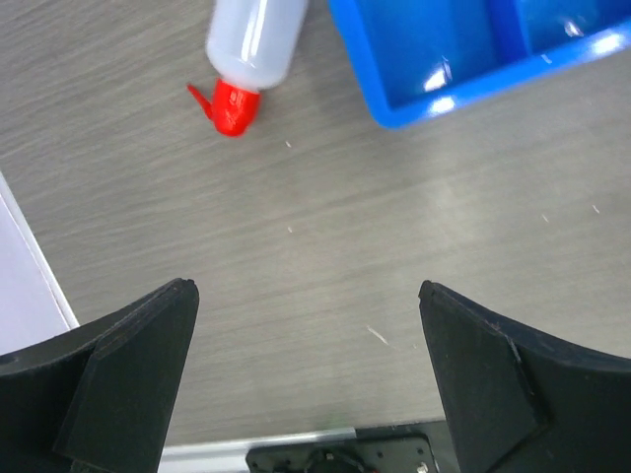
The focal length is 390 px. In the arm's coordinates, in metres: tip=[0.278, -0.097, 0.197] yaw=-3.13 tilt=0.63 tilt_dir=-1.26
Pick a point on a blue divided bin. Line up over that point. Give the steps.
Blue divided bin: pixel (428, 58)
Where the gripper would land: (355, 202)
Offset right in the picture ~ 0.049 m
Offset up in the picture ~ 0.107 m
Picture right, in the arm's axes = (cos(yaw), sin(yaw)) = (cos(-3.13), sin(-3.13)) = (-1.000, -0.012)
Picture up, in the arm's axes = (-sin(yaw), cos(yaw)) = (0.012, -1.000)
Move = offset right * picture right + offset up * picture up = 0.049 * (-1.000, -0.012) + 0.107 * (0.012, -1.000) = (-0.048, -0.108) m
New position = tip + move = (0.278, -0.097) + (-0.048, -0.108) = (0.230, -0.205) m
Length of the move = sqrt((-0.048)**2 + (-0.108)**2) = 0.118 m
Lined up to begin with (within 0.02 m)? 0.118 >= 0.02, so no
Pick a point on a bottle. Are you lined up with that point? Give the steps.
Bottle: pixel (252, 33)
Where the gripper would land: (355, 202)
Offset right in the picture ~ -0.066 m
Offset up in the picture ~ 0.118 m
Picture right, in the arm's axes = (cos(yaw), sin(yaw)) = (cos(-3.13), sin(-3.13)) = (-1.000, -0.012)
Picture up, in the arm's axes = (-sin(yaw), cos(yaw)) = (0.012, -1.000)
Move = offset right * picture right + offset up * picture up = -0.066 * (-1.000, -0.012) + 0.118 * (0.012, -1.000) = (0.067, -0.117) m
New position = tip + move = (0.278, -0.097) + (0.067, -0.117) = (0.345, -0.214) m
Length of the move = sqrt(0.067**2 + (-0.117)**2) = 0.135 m
Lined up (within 0.02 m)? 0.135 >= 0.02, so no
